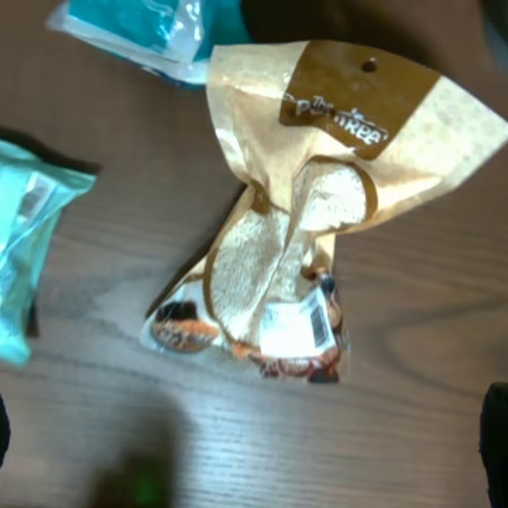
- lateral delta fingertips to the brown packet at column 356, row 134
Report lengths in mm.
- 77 millimeters right
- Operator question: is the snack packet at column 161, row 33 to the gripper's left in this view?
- yes
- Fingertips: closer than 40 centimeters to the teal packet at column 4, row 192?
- yes
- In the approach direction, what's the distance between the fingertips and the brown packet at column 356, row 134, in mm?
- roughly 196 millimeters
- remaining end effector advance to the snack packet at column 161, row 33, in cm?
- roughly 18.1 centimeters
